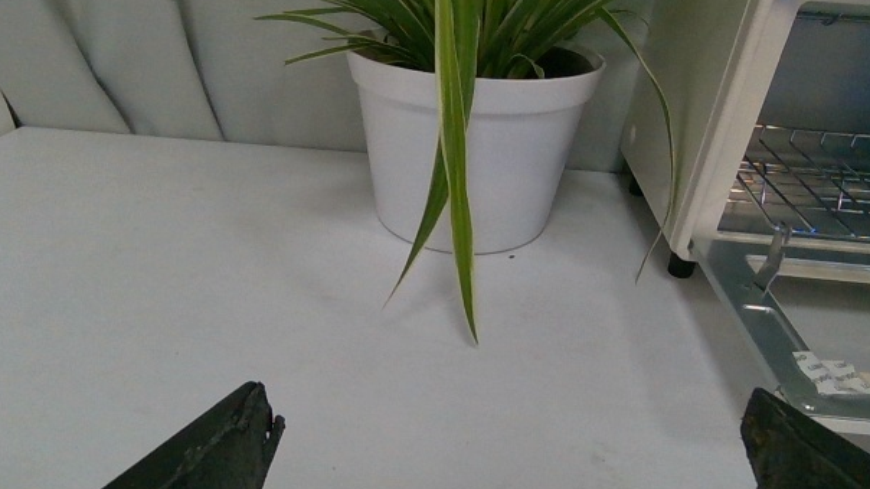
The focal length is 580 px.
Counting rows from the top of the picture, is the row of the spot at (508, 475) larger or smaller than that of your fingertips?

larger

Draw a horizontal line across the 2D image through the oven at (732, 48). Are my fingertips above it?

no

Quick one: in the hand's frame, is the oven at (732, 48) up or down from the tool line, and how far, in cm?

3.0 cm up

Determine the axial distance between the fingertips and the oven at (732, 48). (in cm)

25.6 cm

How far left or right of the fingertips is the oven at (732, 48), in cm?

14.5 cm right

